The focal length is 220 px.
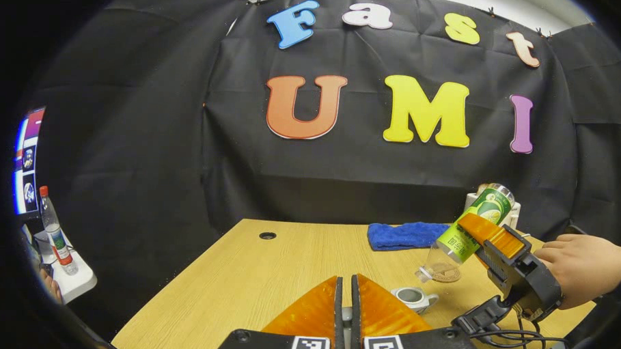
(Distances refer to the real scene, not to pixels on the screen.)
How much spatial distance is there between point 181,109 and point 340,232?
773mm

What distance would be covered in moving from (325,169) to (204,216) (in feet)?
1.74

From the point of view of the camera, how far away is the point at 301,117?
2.579ft

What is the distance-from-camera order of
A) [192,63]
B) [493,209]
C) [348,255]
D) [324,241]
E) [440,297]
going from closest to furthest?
1. [493,209]
2. [440,297]
3. [348,255]
4. [324,241]
5. [192,63]

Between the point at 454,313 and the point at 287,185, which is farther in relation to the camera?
the point at 287,185

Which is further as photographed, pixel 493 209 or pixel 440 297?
pixel 440 297

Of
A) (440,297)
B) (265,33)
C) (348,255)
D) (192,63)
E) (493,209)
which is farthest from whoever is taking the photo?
(265,33)

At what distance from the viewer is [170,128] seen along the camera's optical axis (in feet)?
2.17

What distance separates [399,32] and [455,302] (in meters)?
1.07

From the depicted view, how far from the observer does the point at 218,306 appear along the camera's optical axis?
28.5 cm

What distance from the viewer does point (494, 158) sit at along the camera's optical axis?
2.037 feet

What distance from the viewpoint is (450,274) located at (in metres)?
0.36

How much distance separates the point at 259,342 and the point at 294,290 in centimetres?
34.7

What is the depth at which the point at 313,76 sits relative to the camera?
31.00 inches

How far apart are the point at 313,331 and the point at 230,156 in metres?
0.82

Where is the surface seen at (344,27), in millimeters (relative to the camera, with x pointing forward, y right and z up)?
(755, 115, 744)

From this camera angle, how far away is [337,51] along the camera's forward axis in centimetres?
77.1

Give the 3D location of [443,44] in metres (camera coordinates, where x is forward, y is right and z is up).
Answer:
(0.651, 0.529, 0.662)

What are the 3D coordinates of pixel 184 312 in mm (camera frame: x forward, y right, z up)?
(249, -227, -249)

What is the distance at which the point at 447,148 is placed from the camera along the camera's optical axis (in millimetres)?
678

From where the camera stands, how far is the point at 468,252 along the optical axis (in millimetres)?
221

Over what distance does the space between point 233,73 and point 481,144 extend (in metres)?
1.05

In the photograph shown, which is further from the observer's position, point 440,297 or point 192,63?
point 192,63
